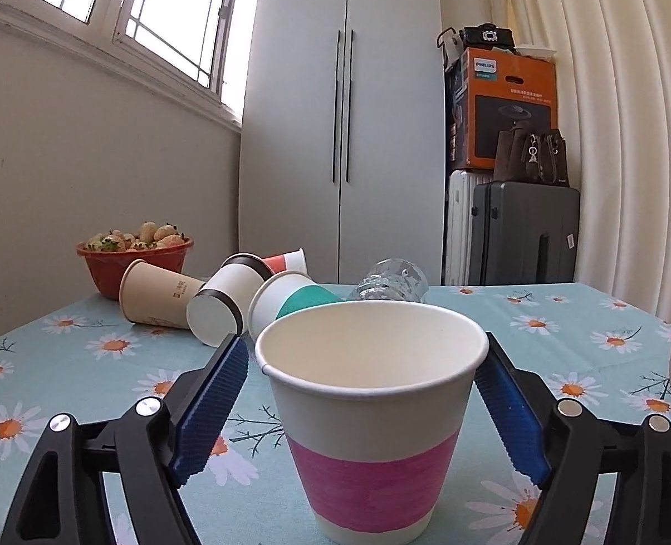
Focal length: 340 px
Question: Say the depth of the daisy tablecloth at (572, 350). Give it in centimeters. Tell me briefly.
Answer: The camera sees the daisy tablecloth at (572, 350) at a depth of 27.3 cm.

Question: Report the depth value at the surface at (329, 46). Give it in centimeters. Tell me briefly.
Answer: Measured from the camera, the surface at (329, 46) is 145.3 cm away.

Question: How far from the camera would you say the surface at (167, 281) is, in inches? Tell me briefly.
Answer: Seen from the camera, the surface at (167, 281) lies at a depth of 12.8 in.

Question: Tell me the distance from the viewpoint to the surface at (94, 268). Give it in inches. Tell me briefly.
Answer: The estimated depth of the surface at (94, 268) from the camera is 15.0 in.

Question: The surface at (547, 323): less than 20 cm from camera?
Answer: no

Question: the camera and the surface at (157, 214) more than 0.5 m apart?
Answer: yes

